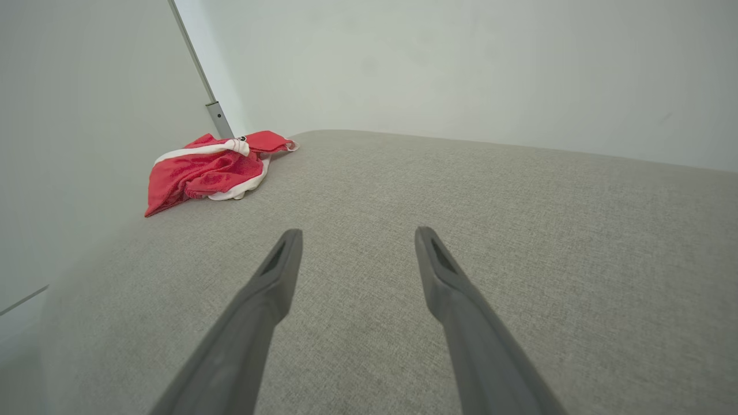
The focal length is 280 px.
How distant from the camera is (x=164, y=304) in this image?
21.6cm

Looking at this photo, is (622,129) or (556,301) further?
(622,129)

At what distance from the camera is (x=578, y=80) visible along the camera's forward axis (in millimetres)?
392

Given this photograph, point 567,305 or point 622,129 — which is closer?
point 567,305

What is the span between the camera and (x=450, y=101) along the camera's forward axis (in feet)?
1.716

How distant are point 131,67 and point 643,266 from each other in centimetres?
109.6

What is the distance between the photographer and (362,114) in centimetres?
66.9

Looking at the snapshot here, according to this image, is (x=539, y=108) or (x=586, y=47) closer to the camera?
(x=586, y=47)

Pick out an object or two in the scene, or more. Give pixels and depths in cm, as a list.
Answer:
- garment (210,167): 32.5 cm

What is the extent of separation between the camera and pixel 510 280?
0.165 metres

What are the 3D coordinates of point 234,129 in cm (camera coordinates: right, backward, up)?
(-49.7, -102.5, 36.2)

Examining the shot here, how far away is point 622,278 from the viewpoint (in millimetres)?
151

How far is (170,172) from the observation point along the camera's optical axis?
0.347 m

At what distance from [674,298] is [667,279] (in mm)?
13

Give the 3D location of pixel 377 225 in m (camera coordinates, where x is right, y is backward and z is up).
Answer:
(0.006, -0.230, 0.003)

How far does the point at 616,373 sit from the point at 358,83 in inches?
25.80

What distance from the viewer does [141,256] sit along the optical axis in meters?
0.280

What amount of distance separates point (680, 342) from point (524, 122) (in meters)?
0.426
